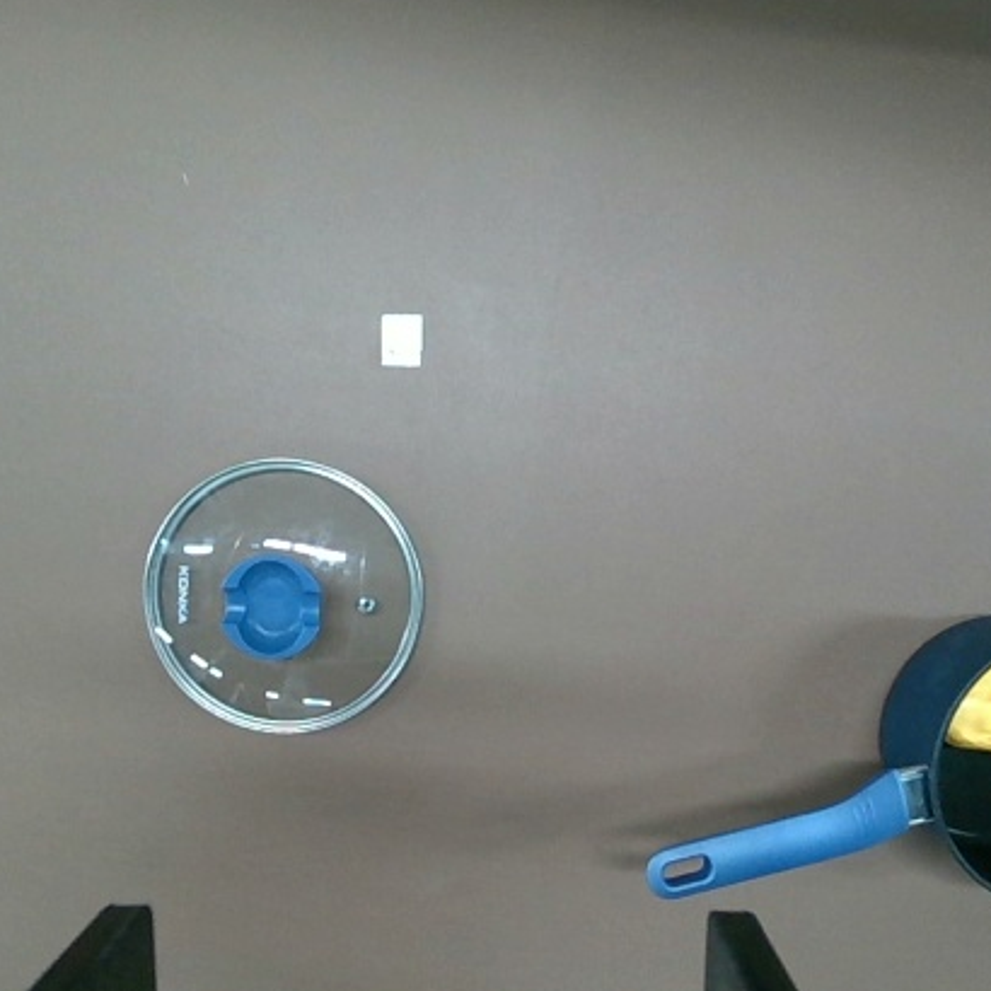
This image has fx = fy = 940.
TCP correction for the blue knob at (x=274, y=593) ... 0.118 m to the left / 0.017 m up.
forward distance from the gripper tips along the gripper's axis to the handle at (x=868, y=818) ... 0.360 m.
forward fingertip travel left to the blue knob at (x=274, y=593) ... 0.384 m.
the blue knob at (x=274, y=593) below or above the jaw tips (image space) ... Above.
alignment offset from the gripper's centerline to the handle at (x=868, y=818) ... 0.224 m to the right / 0.109 m down.
